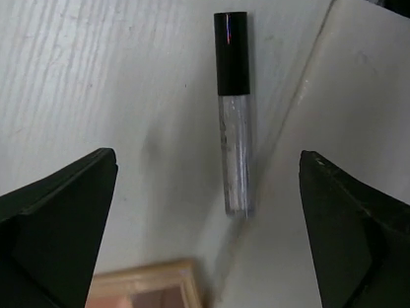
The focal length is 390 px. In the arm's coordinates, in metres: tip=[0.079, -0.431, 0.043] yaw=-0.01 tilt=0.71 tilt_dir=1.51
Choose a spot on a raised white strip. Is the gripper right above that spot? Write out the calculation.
Raised white strip: pixel (383, 103)
Spot straight below the gripper: (205, 142)
Offset right in the image ≈ 0.078 m
Offset up in the image ≈ 0.018 m
Image right, in the arm's axes = (cos(yaw), sin(yaw)) = (cos(-0.01), sin(-0.01)) = (1.000, -0.010)
Image up, in the arm's axes = (-sin(yaw), cos(yaw)) = (0.010, 1.000)
Move = offset right · image right + offset up · image up = 0.078 · (1.000, -0.010) + 0.018 · (0.010, 1.000) = (0.078, 0.017) m
Goal = tip + move = (0.079, -0.431) + (0.078, 0.017) = (0.157, -0.414) m
Length of the move = √(0.078² + 0.017²) = 0.080 m
Lined up (within 0.02 m)? 0.080 ≥ 0.02, so no
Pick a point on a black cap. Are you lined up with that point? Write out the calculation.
Black cap: pixel (232, 54)
Spot straight below the gripper: (205, 142)
Offset right in the image ≈ 0.011 m
Offset up in the image ≈ 0.039 m
Image right, in the arm's axes = (cos(yaw), sin(yaw)) = (cos(-0.01), sin(-0.01)) = (1.000, -0.010)
Image up, in the arm's axes = (-sin(yaw), cos(yaw)) = (0.010, 1.000)
Move = offset right · image right + offset up · image up = 0.011 · (1.000, -0.010) + 0.039 · (0.010, 1.000) = (0.011, 0.039) m
Goal = tip + move = (0.079, -0.431) + (0.011, 0.039) = (0.090, -0.392) m
Length of the move = √(0.011² + 0.039²) = 0.041 m
Lined up (within 0.02 m)? 0.041 ≥ 0.02, so no
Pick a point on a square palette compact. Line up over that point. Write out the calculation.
Square palette compact: pixel (148, 303)
Spot straight below the gripper: (205, 142)
Offset right in the image ≈ -0.028 m
Offset up in the image ≈ -0.078 m
Image right, in the arm's axes = (cos(yaw), sin(yaw)) = (cos(-0.01), sin(-0.01)) = (1.000, -0.010)
Image up, in the arm's axes = (-sin(yaw), cos(yaw)) = (0.010, 1.000)
Move = offset right · image right + offset up · image up = -0.028 · (1.000, -0.010) + (-0.078) · (0.010, 1.000) = (-0.029, -0.078) m
Goal = tip + move = (0.079, -0.431) + (-0.029, -0.078) = (0.050, -0.509) m
Length of the move = √((-0.029)² + (-0.078)²) = 0.083 m
Lined up before the move (within 0.02 m)? 0.083 ≥ 0.02, so no
